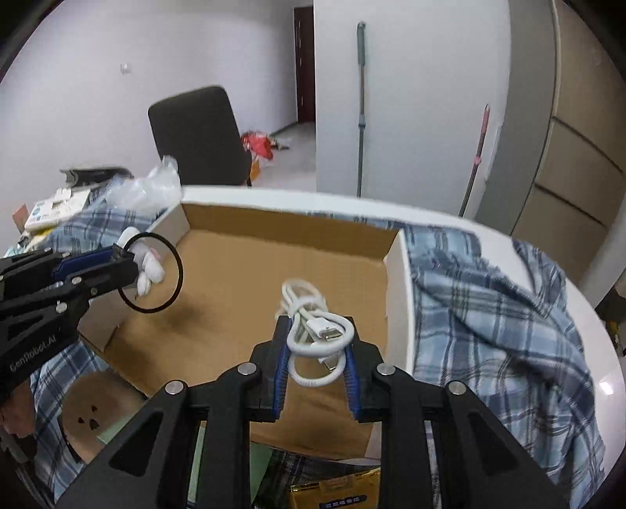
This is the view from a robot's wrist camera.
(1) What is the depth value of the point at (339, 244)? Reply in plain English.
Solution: The point at (339, 244) is at a depth of 22.6 cm.
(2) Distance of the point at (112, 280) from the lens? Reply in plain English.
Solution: The scene depth at the point at (112, 280) is 10.9 cm.
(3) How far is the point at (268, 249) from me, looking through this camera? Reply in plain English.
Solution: The point at (268, 249) sits 23.6 cm from the camera.
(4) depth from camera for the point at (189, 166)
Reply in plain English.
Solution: Looking through the camera, the point at (189, 166) is about 86.0 cm away.
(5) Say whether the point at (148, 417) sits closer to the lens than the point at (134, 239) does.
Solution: Yes
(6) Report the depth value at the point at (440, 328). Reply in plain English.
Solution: The camera sees the point at (440, 328) at a depth of 17.1 cm.
